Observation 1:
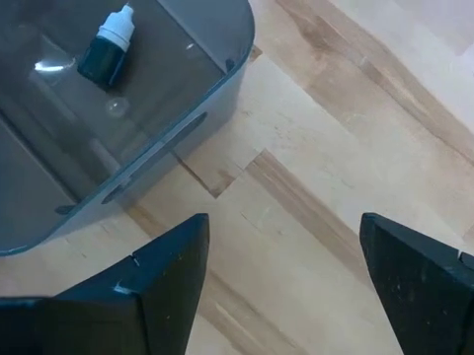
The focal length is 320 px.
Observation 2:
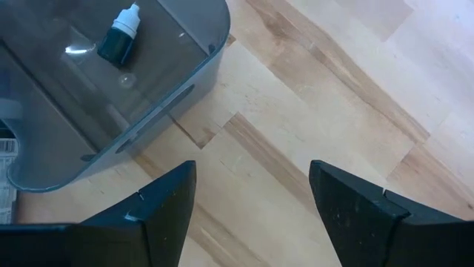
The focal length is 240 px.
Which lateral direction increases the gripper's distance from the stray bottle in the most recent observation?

right

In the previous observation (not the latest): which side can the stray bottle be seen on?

left

